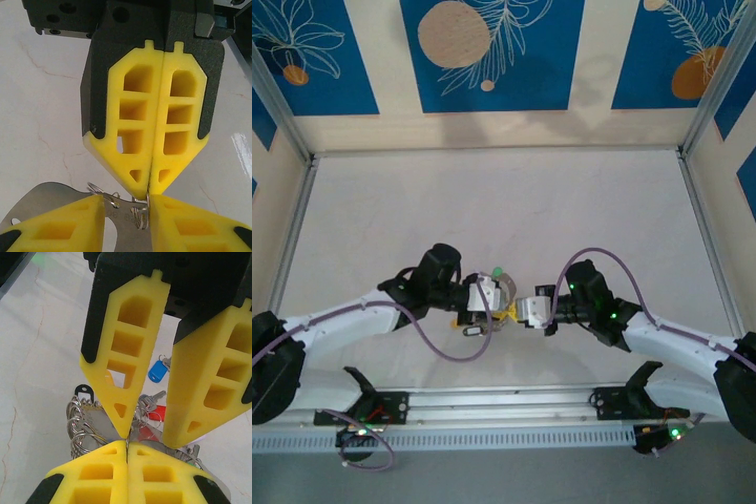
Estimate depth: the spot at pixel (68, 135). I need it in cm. roughly 27.3cm
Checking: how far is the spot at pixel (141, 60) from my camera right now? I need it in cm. roughly 7.9cm
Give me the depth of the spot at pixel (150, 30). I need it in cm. roughly 8.0cm
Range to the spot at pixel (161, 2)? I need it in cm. roughly 8.1cm
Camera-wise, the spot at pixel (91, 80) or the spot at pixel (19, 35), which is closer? the spot at pixel (91, 80)
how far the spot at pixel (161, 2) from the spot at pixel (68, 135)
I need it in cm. roughly 21.7cm
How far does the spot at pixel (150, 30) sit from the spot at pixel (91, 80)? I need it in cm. roughly 2.8cm
